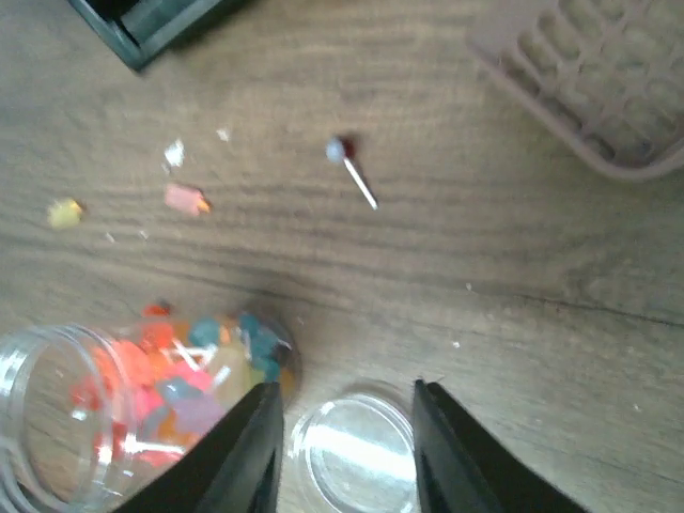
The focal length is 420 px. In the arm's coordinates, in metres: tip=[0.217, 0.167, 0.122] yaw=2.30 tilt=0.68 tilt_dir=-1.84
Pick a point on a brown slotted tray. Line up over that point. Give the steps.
Brown slotted tray: pixel (594, 66)
Going straight down, the gripper lands at: (441, 355)
Offset right in the picture ≈ 0.071 m
Offset up in the picture ≈ 0.126 m
Picture right, in the arm's axes = (cos(yaw), sin(yaw)) = (cos(2.30), sin(2.30)) = (-0.666, 0.746)
Picture up, in the arm's axes = (-sin(yaw), cos(yaw)) = (-0.746, -0.666)
Move = offset right * picture right + offset up * picture up = 0.071 * (-0.666, 0.746) + 0.126 * (-0.746, -0.666) = (-0.141, -0.031) m
Goal = tip + move = (0.217, 0.167) + (-0.141, -0.031) = (0.076, 0.136) m
Distance to move = sqrt((-0.141)^2 + (-0.031)^2) = 0.144 m
Lined up before moving (within 0.02 m)? 0.144 >= 0.02, so no
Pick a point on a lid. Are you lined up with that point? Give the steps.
Lid: pixel (353, 446)
Going straight down, the gripper lands at: (441, 355)
Offset right in the picture ≈ -0.045 m
Offset up in the picture ≈ -0.048 m
Picture right, in the arm's axes = (cos(yaw), sin(yaw)) = (cos(2.30), sin(2.30)) = (-0.666, 0.746)
Picture up, in the arm's axes = (-sin(yaw), cos(yaw)) = (-0.746, -0.666)
Move = offset right * picture right + offset up * picture up = -0.045 * (-0.666, 0.746) + (-0.048) * (-0.746, -0.666) = (0.066, -0.002) m
Goal = tip + move = (0.217, 0.167) + (0.066, -0.002) = (0.283, 0.165) m
Distance to move = sqrt(0.066^2 + (-0.002)^2) = 0.066 m
Lined up (within 0.02 m)? 0.066 >= 0.02, so no
